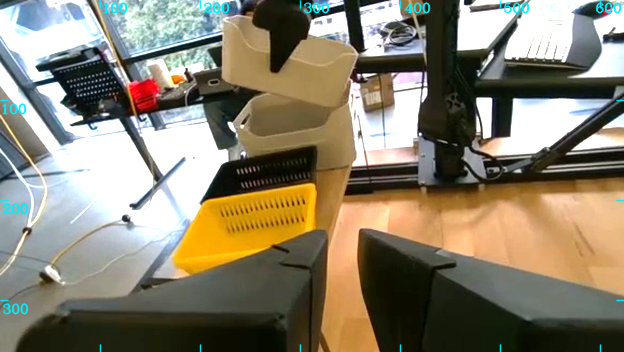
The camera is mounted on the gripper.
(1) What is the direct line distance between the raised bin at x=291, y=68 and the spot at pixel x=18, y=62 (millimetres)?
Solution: 4840
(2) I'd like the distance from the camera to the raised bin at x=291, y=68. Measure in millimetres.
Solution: 494
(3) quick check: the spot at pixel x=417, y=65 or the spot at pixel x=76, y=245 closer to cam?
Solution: spot at pixel x=417, y=65
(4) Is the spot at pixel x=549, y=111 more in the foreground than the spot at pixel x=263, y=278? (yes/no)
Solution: no
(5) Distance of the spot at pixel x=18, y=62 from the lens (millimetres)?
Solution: 3898
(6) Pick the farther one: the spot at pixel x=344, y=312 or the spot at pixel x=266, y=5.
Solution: spot at pixel x=344, y=312
